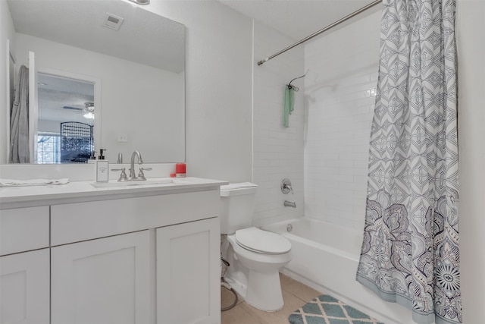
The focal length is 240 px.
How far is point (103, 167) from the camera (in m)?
1.406
